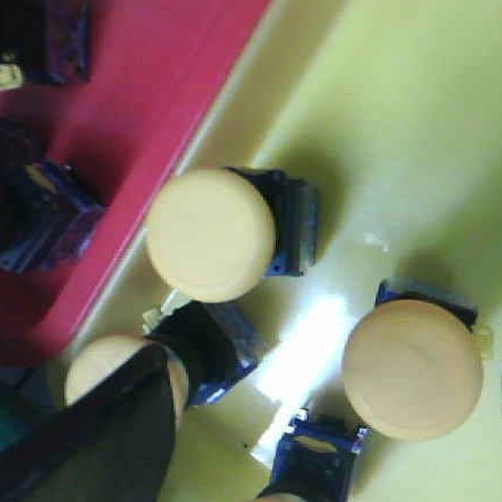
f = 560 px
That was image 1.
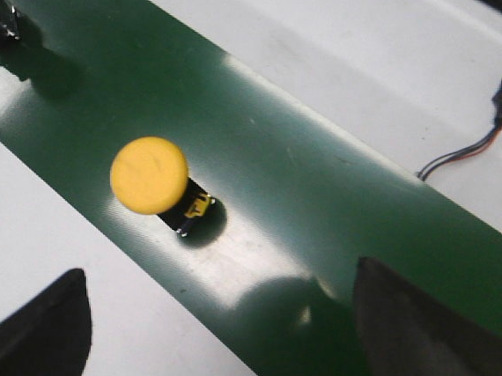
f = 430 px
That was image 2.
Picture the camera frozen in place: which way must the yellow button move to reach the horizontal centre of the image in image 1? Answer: left
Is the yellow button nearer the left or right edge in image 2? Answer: left
